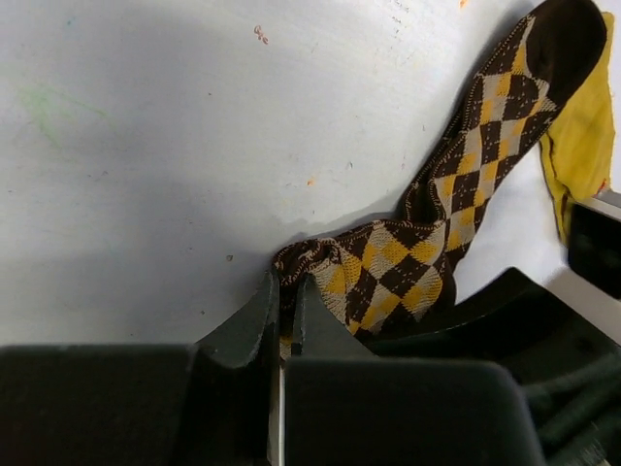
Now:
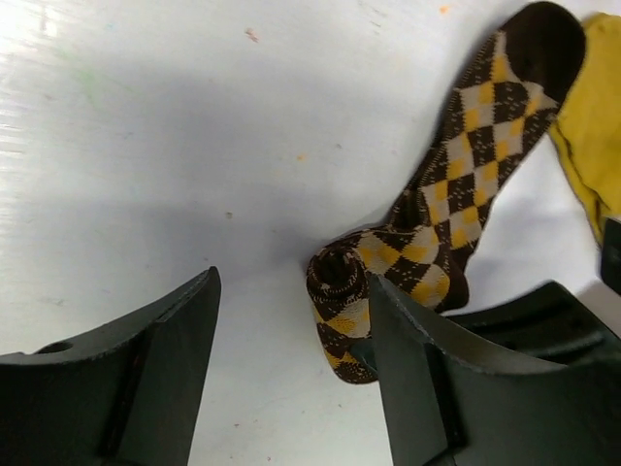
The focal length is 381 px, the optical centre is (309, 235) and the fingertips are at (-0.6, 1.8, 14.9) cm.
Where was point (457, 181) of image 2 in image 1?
[464, 177]
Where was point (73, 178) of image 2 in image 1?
[24, 241]
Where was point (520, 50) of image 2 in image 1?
[537, 44]
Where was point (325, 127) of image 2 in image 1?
[338, 144]
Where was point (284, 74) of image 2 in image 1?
[297, 83]
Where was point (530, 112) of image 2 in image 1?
[533, 112]
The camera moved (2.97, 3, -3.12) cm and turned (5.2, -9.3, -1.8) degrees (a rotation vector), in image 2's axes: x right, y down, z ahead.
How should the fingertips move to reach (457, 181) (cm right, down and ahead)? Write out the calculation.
Match in image 1: (464, 177)
Lens distortion: small
Without the rotation = (464, 177) rotated by (-5.2, 9.3, 1.8) degrees = (541, 215)
Shift in x = 541 - 457 = 84 px
Pixels from centre = 541 - 309 = 232 px
Depth = (focal length * move right - pixels from centre * move ahead) / shift = (381 * 2.97 - 232 * (-3.12)) / 84 = (1131.57 - (-723.84)) / 84 = 1855.41 / 84 = 22.1 cm
Right of the camera = (x - centre x) * depth / focal length = (457 - 309) * 22.1 / 381 = 8.6 cm
Down from the camera = (y - centre y) * depth / focal length = (181 - 235) * 22.1 / 381 = -3.1 cm
Offset = (right, down, depth) - fingertips = (8.6, -3.1, 22.1) - (-0.6, 1.8, 14.9) = (9.2, -4.9, 7.2) cm
If I closed now, would that point be between the fingertips? no
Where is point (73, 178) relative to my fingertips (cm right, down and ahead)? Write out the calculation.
Match in image 1: (24, 241)
Lens distortion: small
Without the rotation = (24, 241) rotated by (-5.2, 9.3, 1.8) degrees = (109, 266)
Shift in y = 266 - 178 = 88 px
Pixels from centre = 266 - 235 = 31 px
Depth = (focal length * move down - pixels from centre * move ahead) / shift = (381 * 3 - 31 * (-3.12)) / 88 = (1143 - (-96.72)) / 88 = 1239.72 / 88 = 14.1 cm
Right of the camera = (x - centre x) * depth / focal length = (73 - 309) * 14.1 / 381 = -8.7 cm
Down from the camera = (y - centre y) * depth / focal length = (178 - 235) * 14.1 / 381 = -2.1 cm
Offset = (right, down, depth) - fingertips = (-8.7, -2.1, 14.1) - (-0.6, 1.8, 14.9) = (-8.1, -3.9, -0.8) cm
If I closed now, would that point be between the fingertips? no
